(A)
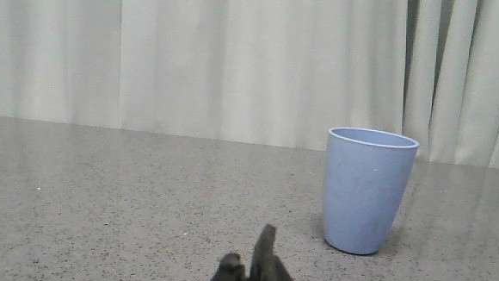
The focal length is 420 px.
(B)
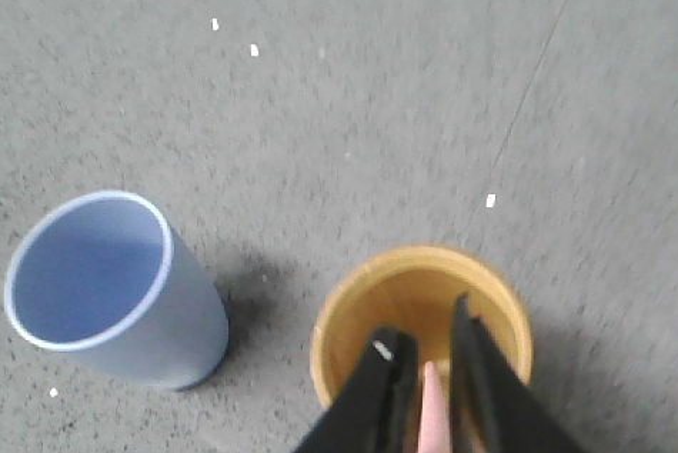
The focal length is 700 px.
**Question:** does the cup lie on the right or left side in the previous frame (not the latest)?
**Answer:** right

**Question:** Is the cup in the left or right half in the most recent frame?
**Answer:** left

